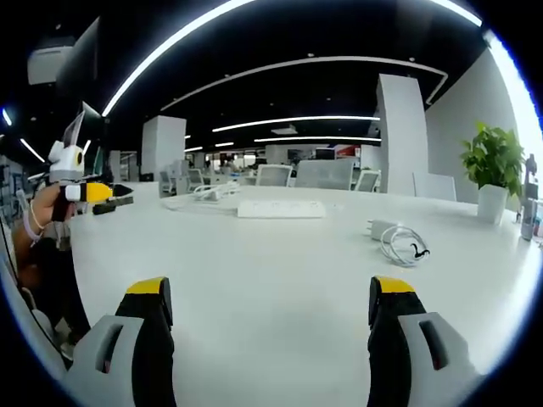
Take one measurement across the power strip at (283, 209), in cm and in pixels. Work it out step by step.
Actual span ≈ 20.6 cm
Edges: (237, 209), (325, 209)
Apparent span = 325 - 237 = 88 px
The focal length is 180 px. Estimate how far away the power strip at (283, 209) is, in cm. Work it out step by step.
Distance = focal length · actual span / apparent span = 180 · 20.6 / 88 = 42.1 cm
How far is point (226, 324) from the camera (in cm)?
10.7
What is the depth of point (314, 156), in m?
4.84
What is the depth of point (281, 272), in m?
0.18
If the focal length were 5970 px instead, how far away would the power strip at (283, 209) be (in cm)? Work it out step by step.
Distance = focal length · actual span / apparent span = 5970 · 20.6 / 88 = 1397.5 cm
